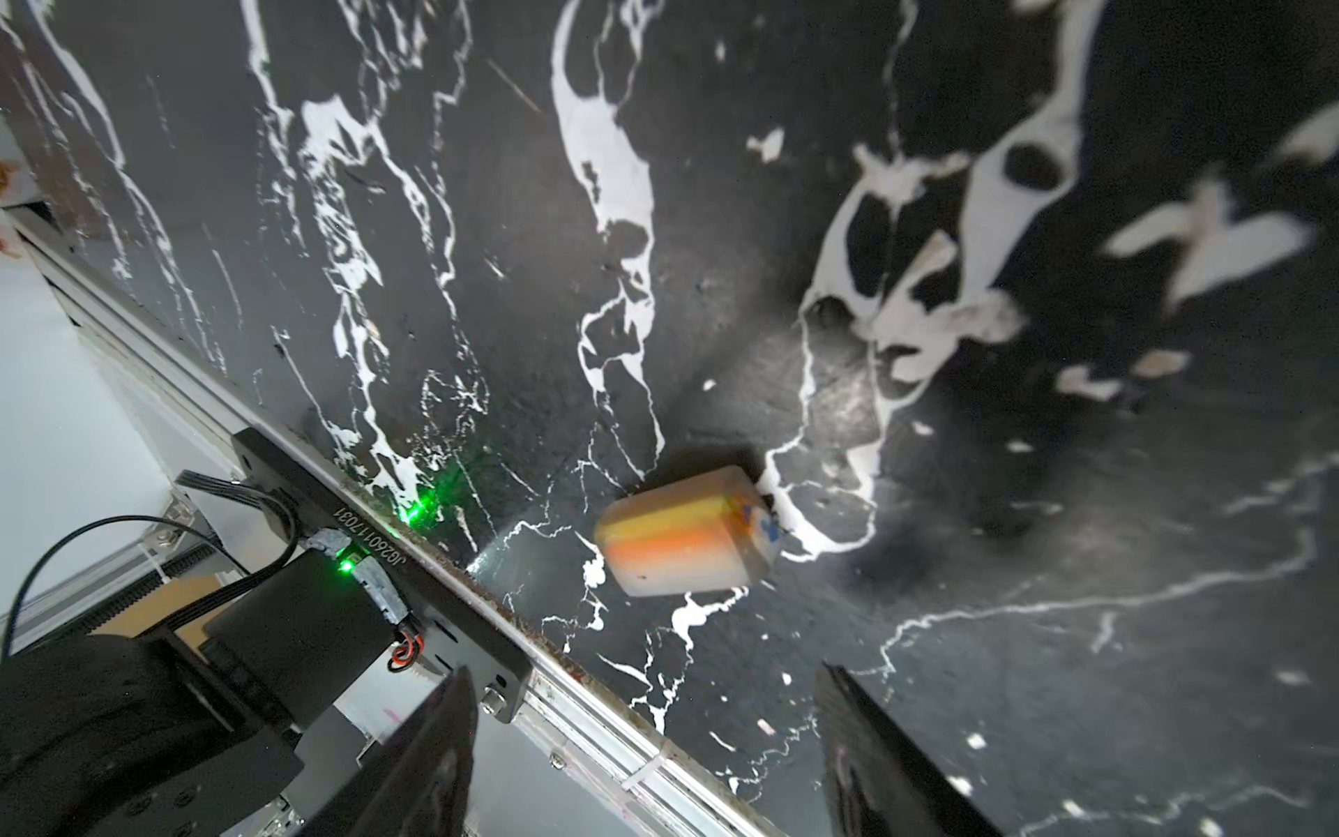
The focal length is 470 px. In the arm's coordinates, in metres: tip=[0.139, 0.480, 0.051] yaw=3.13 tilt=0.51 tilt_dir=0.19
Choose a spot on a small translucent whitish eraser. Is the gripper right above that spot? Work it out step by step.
Small translucent whitish eraser: pixel (690, 536)
Where the gripper would land: (720, 566)
Offset right in the image ≈ -0.002 m
Offset up in the image ≈ 0.021 m
Image right, in the arm's axes = (cos(yaw), sin(yaw)) = (cos(3.13), sin(3.13)) = (-1.000, 0.012)
Image up, in the arm's axes = (-sin(yaw), cos(yaw)) = (-0.012, -1.000)
Move = offset right · image right + offset up · image up = -0.002 · (-1.000, 0.012) + 0.021 · (-0.012, -1.000) = (0.002, -0.021) m
New position = tip + move = (0.139, 0.480) + (0.002, -0.021) = (0.141, 0.459) m
Length of the move = √(0.002² + (-0.021)²) = 0.021 m
Lined up (within 0.02 m)? 0.021 ≥ 0.02, so no
